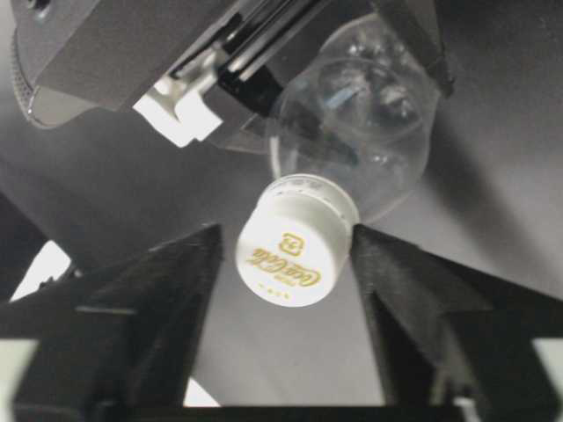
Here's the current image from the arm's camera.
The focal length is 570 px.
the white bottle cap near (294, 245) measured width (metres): 0.028
